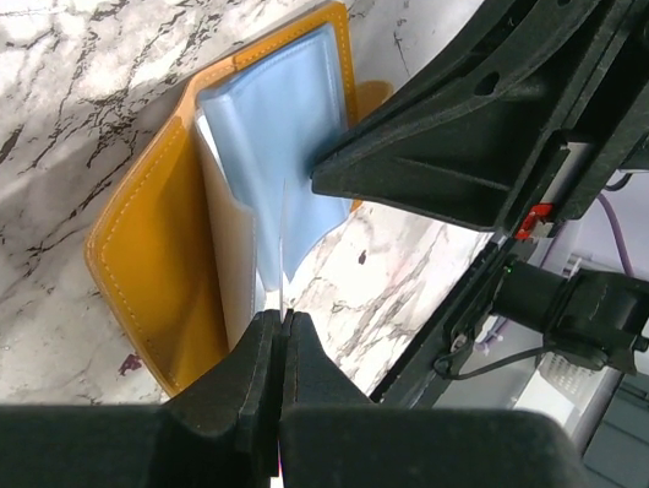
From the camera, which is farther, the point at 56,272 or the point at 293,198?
the point at 293,198

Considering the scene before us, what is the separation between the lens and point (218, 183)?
0.17 metres

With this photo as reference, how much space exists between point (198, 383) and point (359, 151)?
130 mm

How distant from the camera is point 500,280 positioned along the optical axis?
1.615 feet

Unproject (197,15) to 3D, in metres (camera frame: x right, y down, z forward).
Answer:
(-0.041, -0.074, 0.156)

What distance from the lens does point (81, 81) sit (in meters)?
0.14

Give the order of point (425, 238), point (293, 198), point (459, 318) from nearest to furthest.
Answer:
point (293, 198) < point (425, 238) < point (459, 318)

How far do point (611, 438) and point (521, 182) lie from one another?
254.0 cm

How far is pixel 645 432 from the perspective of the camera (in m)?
2.17

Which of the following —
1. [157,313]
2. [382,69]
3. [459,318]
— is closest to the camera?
[157,313]

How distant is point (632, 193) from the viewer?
68.7cm

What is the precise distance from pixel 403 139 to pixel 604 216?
66.2 cm

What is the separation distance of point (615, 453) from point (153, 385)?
255.5cm

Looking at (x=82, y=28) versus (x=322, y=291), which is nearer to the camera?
(x=82, y=28)

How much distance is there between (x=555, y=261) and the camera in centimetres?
71.3

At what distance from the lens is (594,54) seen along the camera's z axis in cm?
14.9

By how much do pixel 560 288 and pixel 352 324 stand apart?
0.867 ft

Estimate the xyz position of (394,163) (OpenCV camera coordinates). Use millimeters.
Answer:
(28, -32, 197)

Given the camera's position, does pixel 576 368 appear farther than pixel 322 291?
Yes

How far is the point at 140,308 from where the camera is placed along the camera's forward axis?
5.75 inches

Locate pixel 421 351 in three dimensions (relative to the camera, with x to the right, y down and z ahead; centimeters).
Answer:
(8.9, 9.9, 44.1)

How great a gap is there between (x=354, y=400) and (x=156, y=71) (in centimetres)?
12.3

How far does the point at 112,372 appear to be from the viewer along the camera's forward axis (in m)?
0.18
